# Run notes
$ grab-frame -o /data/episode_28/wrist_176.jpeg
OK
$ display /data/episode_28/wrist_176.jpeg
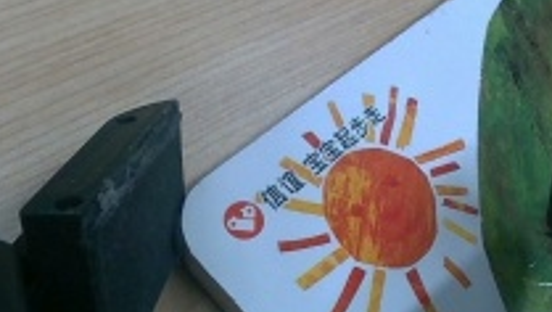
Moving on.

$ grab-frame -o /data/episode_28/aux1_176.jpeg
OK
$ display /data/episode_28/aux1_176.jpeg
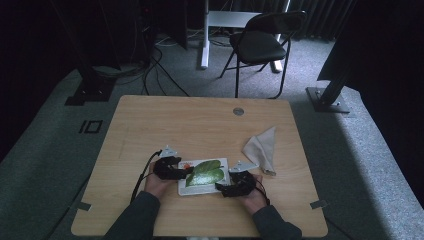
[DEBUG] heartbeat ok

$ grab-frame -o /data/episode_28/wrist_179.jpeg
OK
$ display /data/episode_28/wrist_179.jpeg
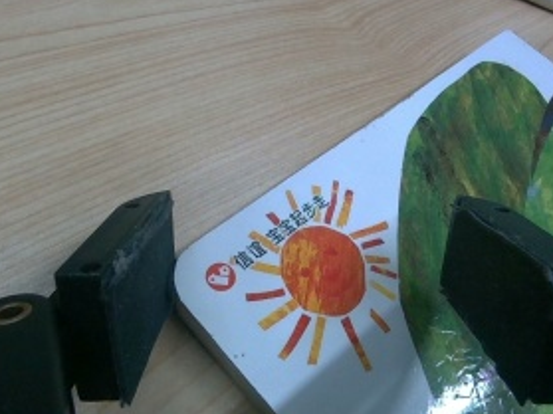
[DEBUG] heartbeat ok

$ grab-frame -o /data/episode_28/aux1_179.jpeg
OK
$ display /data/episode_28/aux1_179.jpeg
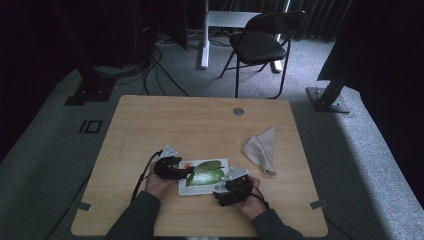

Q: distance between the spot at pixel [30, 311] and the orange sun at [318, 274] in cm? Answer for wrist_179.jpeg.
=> 6.2
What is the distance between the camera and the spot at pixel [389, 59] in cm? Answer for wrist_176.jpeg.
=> 12.0
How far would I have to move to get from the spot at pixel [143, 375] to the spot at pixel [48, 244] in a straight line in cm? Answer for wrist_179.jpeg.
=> 3.9
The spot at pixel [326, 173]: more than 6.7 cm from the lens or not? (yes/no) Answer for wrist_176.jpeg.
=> yes
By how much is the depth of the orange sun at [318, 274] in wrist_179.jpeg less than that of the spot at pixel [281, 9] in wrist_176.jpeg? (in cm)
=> 3.3
